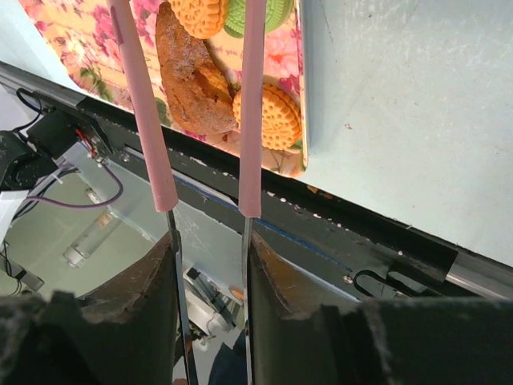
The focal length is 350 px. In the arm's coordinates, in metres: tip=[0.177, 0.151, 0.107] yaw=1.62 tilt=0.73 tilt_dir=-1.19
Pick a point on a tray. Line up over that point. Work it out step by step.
Tray: pixel (71, 22)
Where the gripper would land: (333, 94)
Offset right in the picture ≈ -0.242 m
Offset up in the picture ≈ -0.062 m (measured parallel to the ground, though from here the point appears above the landing spot)
Picture right, in the arm's axes = (cos(yaw), sin(yaw)) = (cos(1.62), sin(1.62)) = (-0.049, 0.999)
Picture up, in the arm's axes = (-sin(yaw), cos(yaw)) = (-0.999, -0.049)
Move = offset right * picture right + offset up * picture up = -0.242 * (-0.049, 0.999) + (-0.062) * (-0.999, -0.049) = (0.074, -0.239) m
Target = tip + move = (0.177, 0.151) + (0.074, -0.239) = (0.251, -0.088) m
Distance to move = sqrt(0.074^2 + (-0.239)^2) = 0.250 m
Lined up before moving (within 0.02 m)? 0.250 >= 0.02, so no
